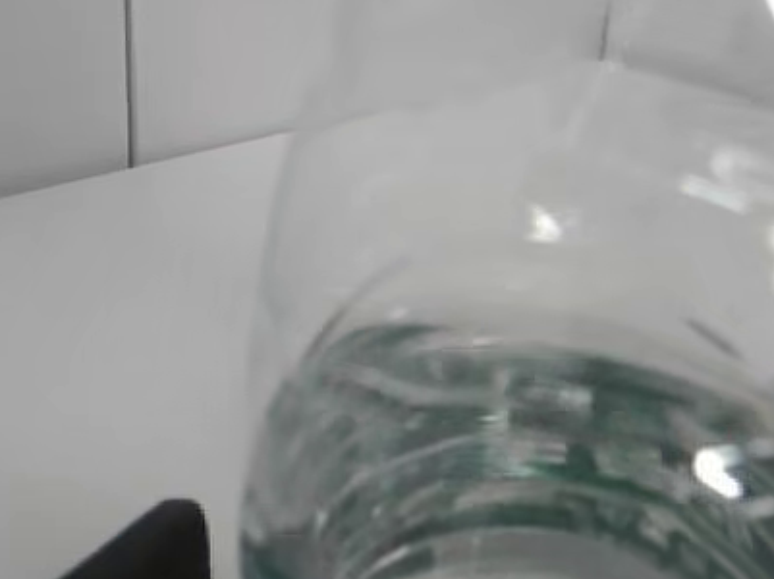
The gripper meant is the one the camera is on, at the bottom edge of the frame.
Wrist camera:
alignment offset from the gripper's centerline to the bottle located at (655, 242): Right 5.6 centimeters; down 4.4 centimeters.
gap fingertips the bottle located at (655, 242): 27.4 centimeters.
